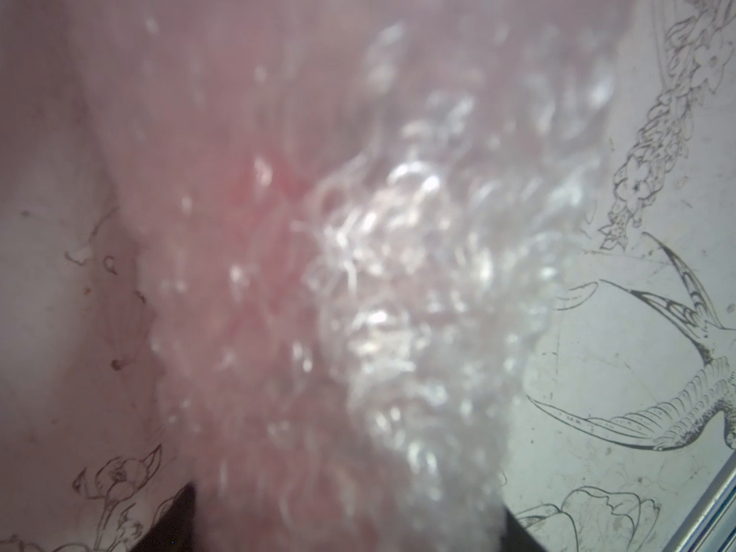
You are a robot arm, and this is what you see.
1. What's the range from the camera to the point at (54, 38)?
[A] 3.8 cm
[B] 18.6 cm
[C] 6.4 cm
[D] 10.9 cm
C
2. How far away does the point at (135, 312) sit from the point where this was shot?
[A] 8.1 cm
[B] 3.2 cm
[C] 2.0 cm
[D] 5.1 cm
A
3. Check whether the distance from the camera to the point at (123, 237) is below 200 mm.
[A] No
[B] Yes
B
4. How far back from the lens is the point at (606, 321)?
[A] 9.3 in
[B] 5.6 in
B
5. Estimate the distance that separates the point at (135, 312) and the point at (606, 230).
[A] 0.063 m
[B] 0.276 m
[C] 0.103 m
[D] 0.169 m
D
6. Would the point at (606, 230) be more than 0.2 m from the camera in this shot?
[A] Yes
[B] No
B
